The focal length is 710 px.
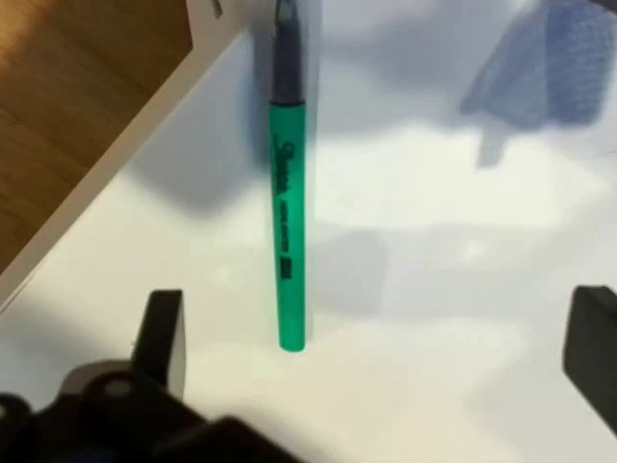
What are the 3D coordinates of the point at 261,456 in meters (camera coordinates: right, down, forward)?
(-0.006, 0.029, 0.091)

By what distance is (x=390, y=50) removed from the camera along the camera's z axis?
20.7 centimetres

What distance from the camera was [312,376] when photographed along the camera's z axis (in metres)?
0.266

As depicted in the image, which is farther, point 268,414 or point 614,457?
point 614,457

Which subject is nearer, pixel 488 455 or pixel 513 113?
pixel 513 113

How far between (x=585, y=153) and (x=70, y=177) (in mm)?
864

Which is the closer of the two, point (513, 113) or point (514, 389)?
point (513, 113)

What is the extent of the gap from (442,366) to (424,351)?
0.46 inches

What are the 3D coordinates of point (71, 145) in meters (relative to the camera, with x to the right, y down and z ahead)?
(-0.330, -0.119, 0.962)

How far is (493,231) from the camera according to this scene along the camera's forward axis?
0.247 metres

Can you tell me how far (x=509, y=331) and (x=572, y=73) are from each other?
0.099 m

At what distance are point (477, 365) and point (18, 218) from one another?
876mm

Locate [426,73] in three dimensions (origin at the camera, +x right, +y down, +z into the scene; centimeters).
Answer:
(3.4, -4.6, 21.2)

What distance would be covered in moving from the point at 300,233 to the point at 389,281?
4.6 cm

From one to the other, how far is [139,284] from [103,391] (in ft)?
0.400

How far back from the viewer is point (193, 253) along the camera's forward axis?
22.8 cm

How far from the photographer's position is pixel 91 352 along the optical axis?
241 mm

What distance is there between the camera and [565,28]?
0.214m

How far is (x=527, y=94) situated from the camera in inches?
8.76

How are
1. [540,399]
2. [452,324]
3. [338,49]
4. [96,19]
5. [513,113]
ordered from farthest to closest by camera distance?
[96,19]
[540,399]
[452,324]
[513,113]
[338,49]

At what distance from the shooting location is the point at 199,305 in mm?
239

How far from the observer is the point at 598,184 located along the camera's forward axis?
0.245 m

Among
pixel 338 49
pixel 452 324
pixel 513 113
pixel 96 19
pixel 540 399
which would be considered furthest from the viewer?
pixel 96 19
